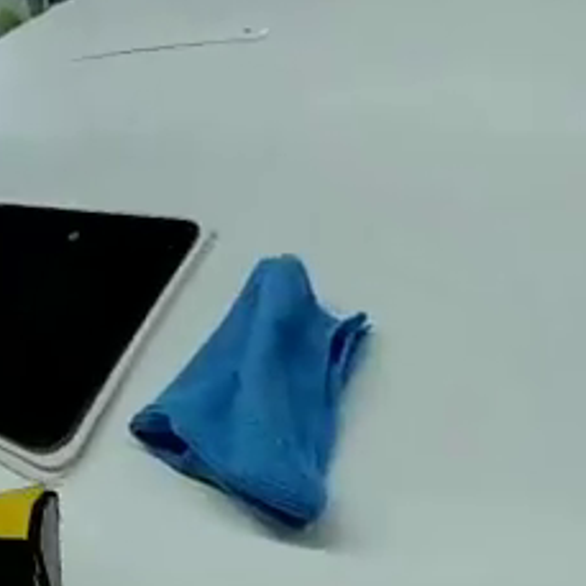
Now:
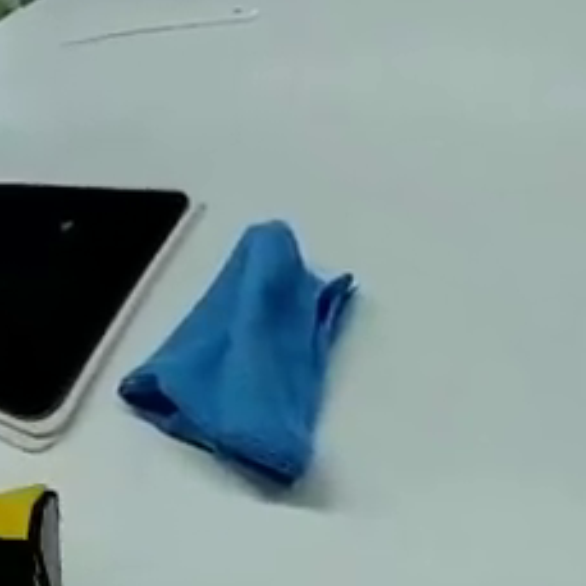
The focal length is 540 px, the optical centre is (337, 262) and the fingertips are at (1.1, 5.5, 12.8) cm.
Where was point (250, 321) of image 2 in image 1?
[261, 359]
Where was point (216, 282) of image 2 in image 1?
[227, 319]
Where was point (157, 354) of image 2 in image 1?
[168, 391]
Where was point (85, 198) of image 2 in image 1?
[95, 221]
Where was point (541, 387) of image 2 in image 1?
[552, 422]
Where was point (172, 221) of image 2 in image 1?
[183, 250]
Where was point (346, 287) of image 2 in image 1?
[360, 326]
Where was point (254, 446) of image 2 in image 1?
[265, 489]
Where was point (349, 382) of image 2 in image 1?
[361, 422]
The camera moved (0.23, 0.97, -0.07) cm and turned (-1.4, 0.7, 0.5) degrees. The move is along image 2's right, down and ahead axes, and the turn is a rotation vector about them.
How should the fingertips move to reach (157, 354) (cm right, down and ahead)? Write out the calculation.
In image 1: (168, 391)
Lens distortion: too large to triangulate
Estimated depth ≈ 19.9 cm
Right of the camera ≈ -7.0 cm
Down from the camera ≈ 3.6 cm
Offset = (right, down, depth) − fingertips = (-7.0, 3.6, 19.9) − (1.1, 5.5, 12.8) = (-8.1, -1.9, 7.1) cm
Would closing now pinch that exact spot? no
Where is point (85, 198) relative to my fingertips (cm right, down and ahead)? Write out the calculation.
In image 1: (95, 221)
Lens distortion: too large to triangulate
Estimated depth ≈ 31.2 cm
Right of the camera ≈ -15.9 cm
Down from the camera ≈ -4.1 cm
Offset = (right, down, depth) − fingertips = (-15.9, -4.1, 31.2) − (1.1, 5.5, 12.8) = (-17.0, -9.6, 18.4) cm
Would closing now pinch that exact spot? no
